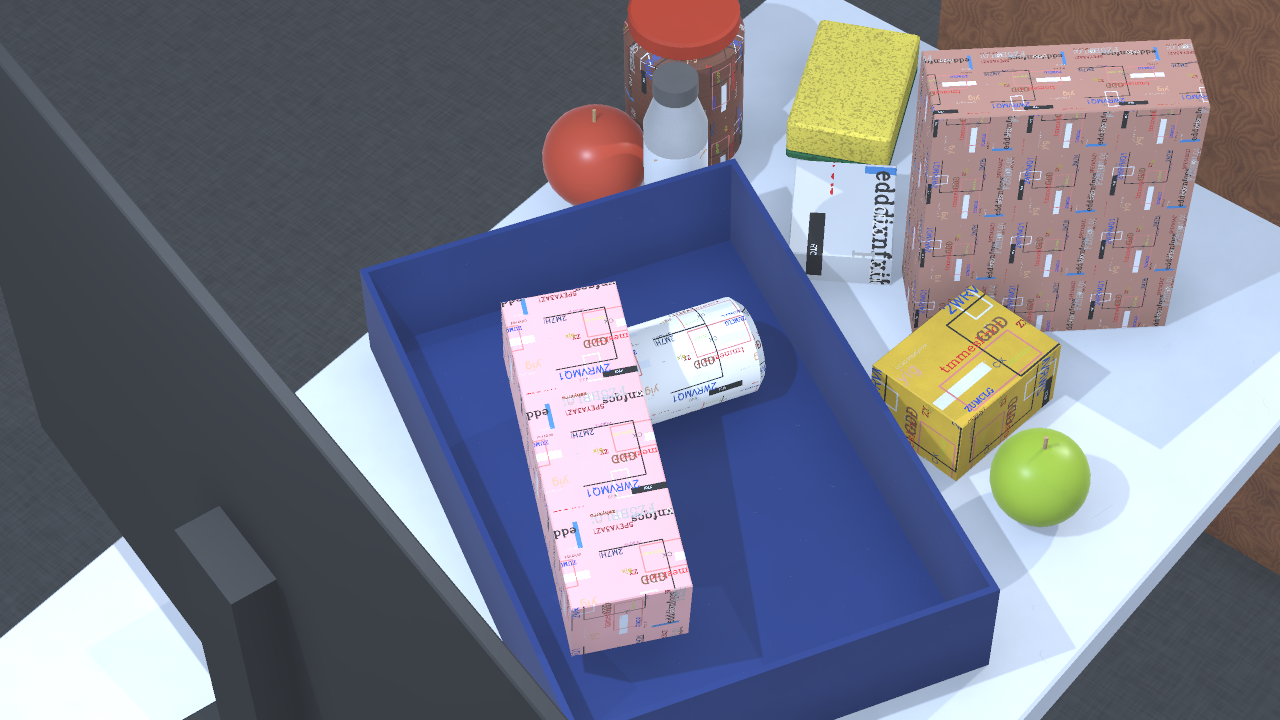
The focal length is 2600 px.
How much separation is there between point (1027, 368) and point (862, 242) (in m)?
0.167

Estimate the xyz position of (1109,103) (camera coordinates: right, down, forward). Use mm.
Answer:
(283, -154, 1563)

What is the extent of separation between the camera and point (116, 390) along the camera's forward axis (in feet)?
4.424

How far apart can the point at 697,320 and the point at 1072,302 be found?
0.826 feet

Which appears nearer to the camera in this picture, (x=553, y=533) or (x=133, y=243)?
(x=133, y=243)

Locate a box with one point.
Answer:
(967, 380)

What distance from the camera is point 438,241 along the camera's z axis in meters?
2.660

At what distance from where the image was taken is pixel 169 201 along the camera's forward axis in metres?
2.703

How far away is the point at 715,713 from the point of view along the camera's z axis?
4.776ft

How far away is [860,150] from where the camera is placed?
179.5 centimetres

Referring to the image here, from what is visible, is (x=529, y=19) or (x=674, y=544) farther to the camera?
(x=529, y=19)

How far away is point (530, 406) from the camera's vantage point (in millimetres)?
1514

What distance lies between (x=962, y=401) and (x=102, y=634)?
1.775ft

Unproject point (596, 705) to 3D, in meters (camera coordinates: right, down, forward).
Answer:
(-0.025, 0.202, 1.517)

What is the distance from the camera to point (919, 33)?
2859 mm

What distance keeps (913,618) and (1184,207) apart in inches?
13.53

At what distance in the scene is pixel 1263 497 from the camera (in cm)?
231.7
